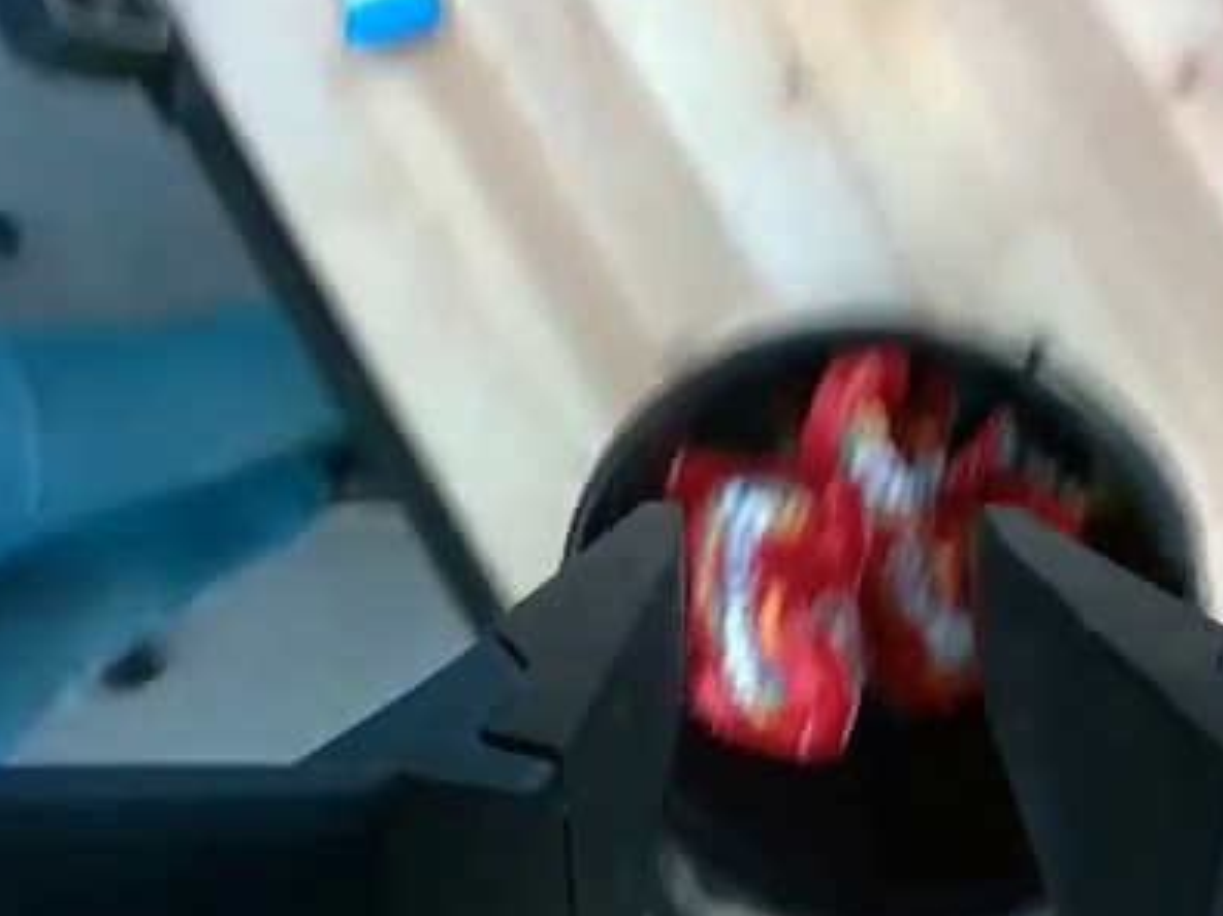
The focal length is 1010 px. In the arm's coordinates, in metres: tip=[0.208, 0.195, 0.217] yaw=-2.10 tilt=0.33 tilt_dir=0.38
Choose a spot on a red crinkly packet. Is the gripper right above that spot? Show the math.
Red crinkly packet: pixel (772, 524)
Spot straight below the gripper: (958, 366)
Gap right in the picture: about -0.045 m
Gap up in the picture: about -0.039 m
Picture right, in the arm's axes = (cos(yaw), sin(yaw)) = (cos(-2.10), sin(-2.10)) = (-0.505, -0.863)
Picture up, in the arm's axes = (-sin(yaw), cos(yaw)) = (0.863, -0.505)
Move = gap right * picture right + gap up * picture up = -0.045 * (-0.505, -0.863) + (-0.039) * (0.863, -0.505) = (-0.011, 0.059) m
Goal = tip + move = (0.208, 0.195) + (-0.011, 0.059) = (0.197, 0.254) m
Length of the move = sqrt((-0.011)^2 + 0.059^2) = 0.060 m
Lined up (within 0.02 m)? 0.060 >= 0.02, so no
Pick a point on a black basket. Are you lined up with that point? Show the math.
Black basket: pixel (868, 843)
Spot straight below the gripper: (958, 366)
Gap right in the picture: about -0.017 m
Gap up in the picture: about -0.123 m
Picture right, in the arm's axes = (cos(yaw), sin(yaw)) = (cos(-2.10), sin(-2.10)) = (-0.505, -0.863)
Picture up, in the arm's axes = (-sin(yaw), cos(yaw)) = (0.863, -0.505)
Move = gap right * picture right + gap up * picture up = -0.017 * (-0.505, -0.863) + (-0.123) * (0.863, -0.505) = (-0.098, 0.077) m
Goal = tip + move = (0.208, 0.195) + (-0.098, 0.077) = (0.110, 0.272) m
Length of the move = sqrt((-0.098)^2 + 0.077^2) = 0.125 m
Lined up (within 0.02 m)? 0.125 >= 0.02, so no
